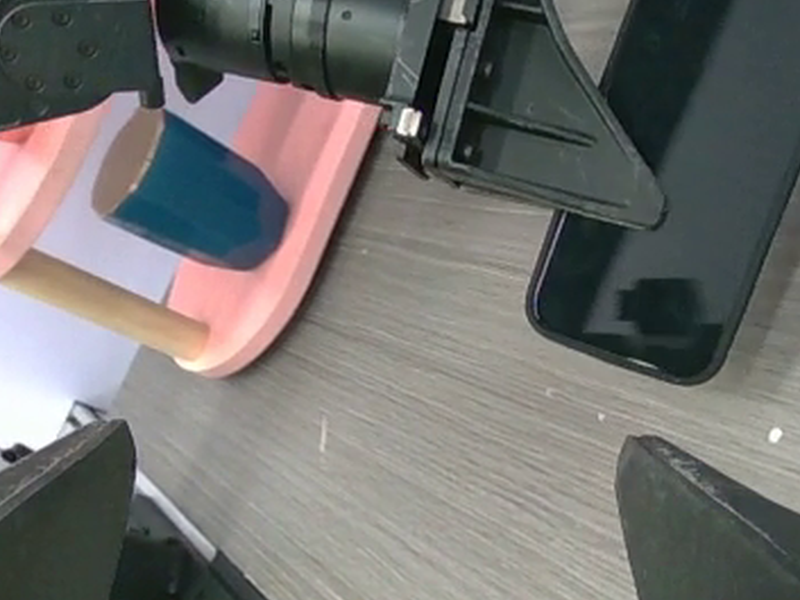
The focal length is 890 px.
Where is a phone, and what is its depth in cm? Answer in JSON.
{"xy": [733, 44], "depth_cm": 30.8}
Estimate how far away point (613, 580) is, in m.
0.359
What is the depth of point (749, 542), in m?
0.097
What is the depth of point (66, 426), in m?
0.841
